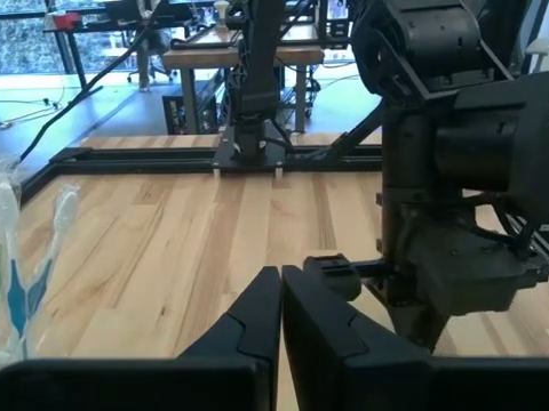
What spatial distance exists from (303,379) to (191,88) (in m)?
1.872

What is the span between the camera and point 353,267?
0.931ft

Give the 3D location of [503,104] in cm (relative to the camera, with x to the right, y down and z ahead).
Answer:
(12.1, -5.4, 20.4)

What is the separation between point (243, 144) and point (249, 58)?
0.153 m

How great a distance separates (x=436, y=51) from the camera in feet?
0.784

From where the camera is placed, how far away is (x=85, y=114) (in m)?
3.492

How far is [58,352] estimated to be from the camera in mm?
335

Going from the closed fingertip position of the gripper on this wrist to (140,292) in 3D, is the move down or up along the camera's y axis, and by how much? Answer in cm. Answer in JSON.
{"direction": "down", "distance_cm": 7.7}

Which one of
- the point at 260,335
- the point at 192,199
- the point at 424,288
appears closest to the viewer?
the point at 260,335

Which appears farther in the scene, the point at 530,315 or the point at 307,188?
the point at 307,188

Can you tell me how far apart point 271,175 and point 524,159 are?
0.468 m

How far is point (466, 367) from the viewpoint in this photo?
0.119ft

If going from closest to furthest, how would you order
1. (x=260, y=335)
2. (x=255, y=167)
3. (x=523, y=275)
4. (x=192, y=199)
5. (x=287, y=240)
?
(x=260, y=335) < (x=523, y=275) < (x=287, y=240) < (x=192, y=199) < (x=255, y=167)

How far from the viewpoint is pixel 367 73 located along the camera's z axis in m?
0.260

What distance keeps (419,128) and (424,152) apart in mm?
16

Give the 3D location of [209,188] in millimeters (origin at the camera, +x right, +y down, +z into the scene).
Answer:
(-107, -27, 605)

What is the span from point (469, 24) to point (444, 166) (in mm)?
95

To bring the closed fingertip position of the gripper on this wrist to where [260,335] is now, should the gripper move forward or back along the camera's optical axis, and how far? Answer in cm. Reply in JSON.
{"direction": "back", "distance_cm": 4.6}

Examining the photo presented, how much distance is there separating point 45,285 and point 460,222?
308 millimetres

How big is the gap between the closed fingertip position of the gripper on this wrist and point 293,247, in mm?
361

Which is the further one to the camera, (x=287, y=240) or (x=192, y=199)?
(x=192, y=199)

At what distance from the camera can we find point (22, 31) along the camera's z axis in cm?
405.6

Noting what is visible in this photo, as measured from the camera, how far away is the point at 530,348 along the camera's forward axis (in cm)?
33.8

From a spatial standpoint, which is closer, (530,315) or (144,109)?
(530,315)

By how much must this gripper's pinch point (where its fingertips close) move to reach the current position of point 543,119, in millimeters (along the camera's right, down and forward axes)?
(130, -63, 81)

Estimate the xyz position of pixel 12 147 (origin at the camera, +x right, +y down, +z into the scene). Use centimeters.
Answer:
(-218.4, -48.2, 291.4)

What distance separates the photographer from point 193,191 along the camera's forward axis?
599mm
